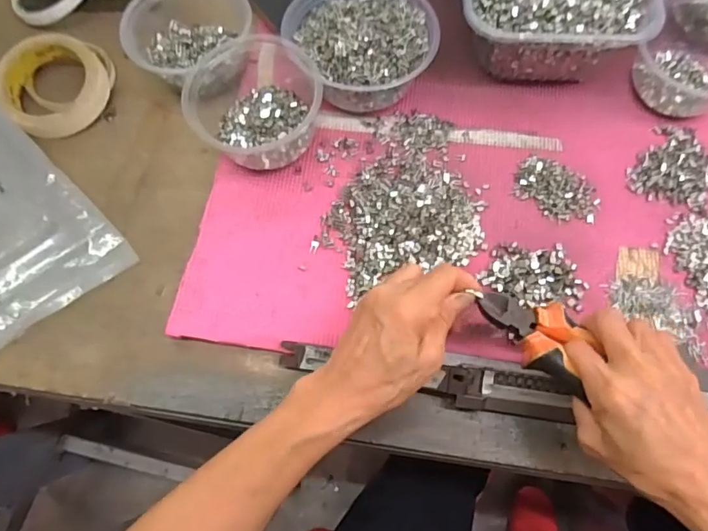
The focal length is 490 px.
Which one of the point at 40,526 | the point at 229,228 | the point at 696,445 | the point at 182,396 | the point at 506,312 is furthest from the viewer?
the point at 40,526

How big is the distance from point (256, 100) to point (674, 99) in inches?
15.67

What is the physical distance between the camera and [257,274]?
0.426 m

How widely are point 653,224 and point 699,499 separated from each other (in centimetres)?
24.6

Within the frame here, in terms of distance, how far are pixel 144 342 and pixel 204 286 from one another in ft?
0.220

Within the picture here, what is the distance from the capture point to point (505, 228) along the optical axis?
1.420 ft

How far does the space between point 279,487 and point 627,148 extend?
42.4 centimetres

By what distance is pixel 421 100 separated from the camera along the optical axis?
48.9cm

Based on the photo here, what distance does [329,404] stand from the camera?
0.312m

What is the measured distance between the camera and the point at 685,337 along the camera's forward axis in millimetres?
386

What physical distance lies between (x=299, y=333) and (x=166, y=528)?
163 mm

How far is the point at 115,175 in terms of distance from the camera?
1.603 feet

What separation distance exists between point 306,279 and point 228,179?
123 mm

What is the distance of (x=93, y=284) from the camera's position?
0.432 m

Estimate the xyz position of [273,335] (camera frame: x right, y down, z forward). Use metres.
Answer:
(-0.065, 0.058, 0.405)

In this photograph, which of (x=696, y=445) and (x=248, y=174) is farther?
(x=248, y=174)

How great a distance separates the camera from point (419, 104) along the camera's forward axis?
0.488 metres

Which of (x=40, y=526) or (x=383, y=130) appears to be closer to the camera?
(x=383, y=130)

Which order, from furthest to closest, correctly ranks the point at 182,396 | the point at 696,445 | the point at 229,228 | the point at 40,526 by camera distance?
the point at 40,526
the point at 229,228
the point at 182,396
the point at 696,445

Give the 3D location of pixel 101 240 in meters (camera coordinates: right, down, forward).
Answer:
(-0.220, -0.021, 0.451)

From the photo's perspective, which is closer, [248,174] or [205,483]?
[205,483]

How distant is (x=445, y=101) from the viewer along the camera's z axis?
0.488 meters

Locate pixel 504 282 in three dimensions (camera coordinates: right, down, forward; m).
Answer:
(0.127, 0.014, 0.409)
